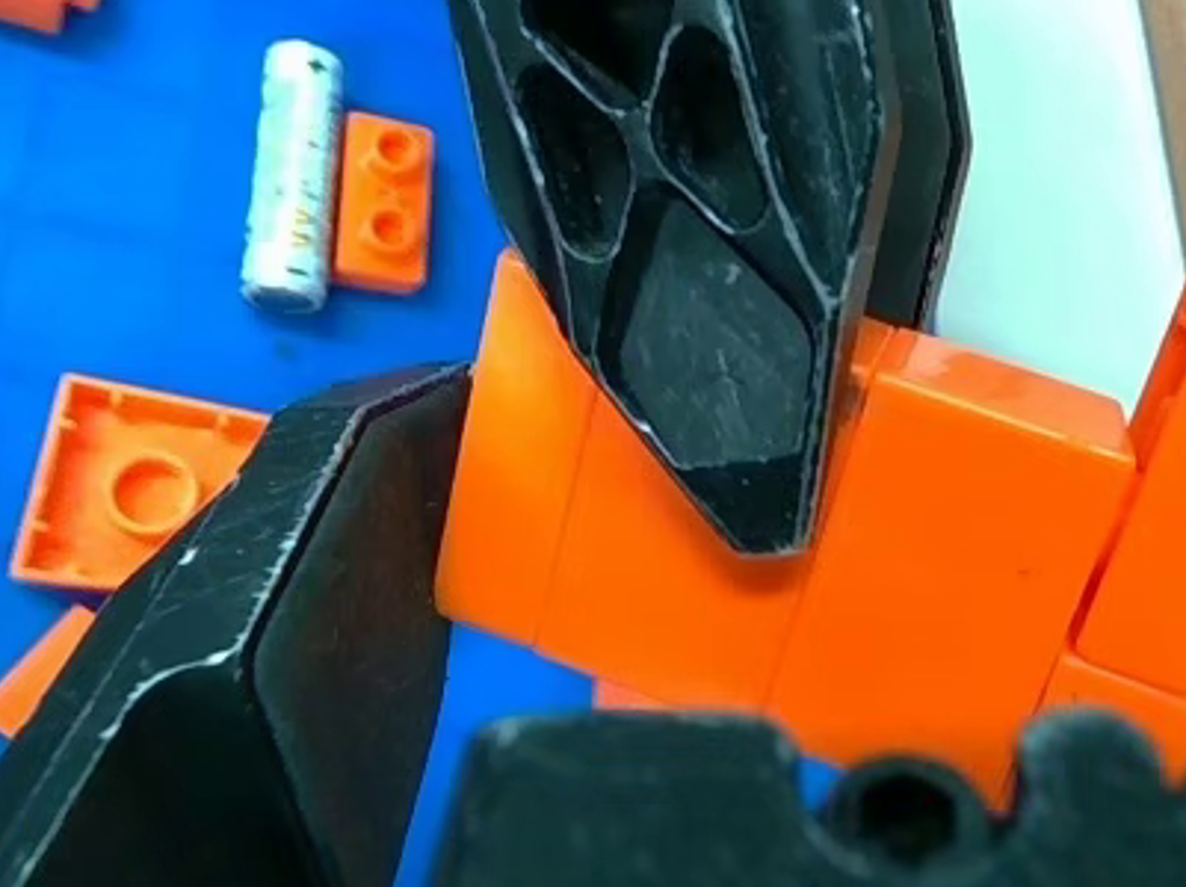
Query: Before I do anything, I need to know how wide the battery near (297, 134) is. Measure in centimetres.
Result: Roughly 1.3 centimetres.
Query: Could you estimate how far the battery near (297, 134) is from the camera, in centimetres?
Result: Its depth is about 20.1 centimetres.
